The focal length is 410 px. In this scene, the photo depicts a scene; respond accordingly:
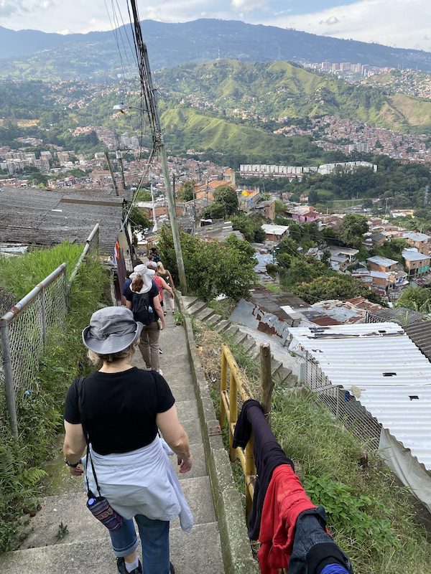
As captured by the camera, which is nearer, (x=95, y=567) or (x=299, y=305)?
(x=95, y=567)

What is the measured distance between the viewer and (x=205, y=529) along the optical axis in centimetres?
267

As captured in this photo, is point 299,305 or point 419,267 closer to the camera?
point 299,305

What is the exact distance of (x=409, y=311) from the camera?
1382cm

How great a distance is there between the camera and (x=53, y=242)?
7.64 meters

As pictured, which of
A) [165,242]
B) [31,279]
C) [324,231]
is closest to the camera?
[31,279]

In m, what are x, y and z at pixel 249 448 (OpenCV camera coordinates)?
(0.21, 0.99, 2.49)

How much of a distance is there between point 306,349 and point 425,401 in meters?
1.98

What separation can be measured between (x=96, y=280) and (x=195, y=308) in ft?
14.5

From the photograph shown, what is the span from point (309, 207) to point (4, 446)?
64.0m

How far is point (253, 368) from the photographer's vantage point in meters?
5.86

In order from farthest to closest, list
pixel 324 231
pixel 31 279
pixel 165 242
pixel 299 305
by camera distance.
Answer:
pixel 324 231 > pixel 299 305 > pixel 165 242 > pixel 31 279

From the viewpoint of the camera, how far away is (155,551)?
6.74 ft

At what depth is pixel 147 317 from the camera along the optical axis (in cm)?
457

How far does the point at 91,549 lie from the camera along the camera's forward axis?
2438 mm

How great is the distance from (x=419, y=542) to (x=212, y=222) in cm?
3178

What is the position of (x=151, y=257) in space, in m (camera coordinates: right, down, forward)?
(-1.36, -0.62, 8.73)

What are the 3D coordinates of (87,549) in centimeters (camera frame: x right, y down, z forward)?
(-77, 158, 244)

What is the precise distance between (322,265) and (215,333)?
29.8 m

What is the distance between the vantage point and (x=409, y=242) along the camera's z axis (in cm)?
5325

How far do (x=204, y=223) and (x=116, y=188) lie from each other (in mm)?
16517

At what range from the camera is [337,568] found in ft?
4.12

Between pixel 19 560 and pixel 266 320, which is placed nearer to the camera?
pixel 19 560
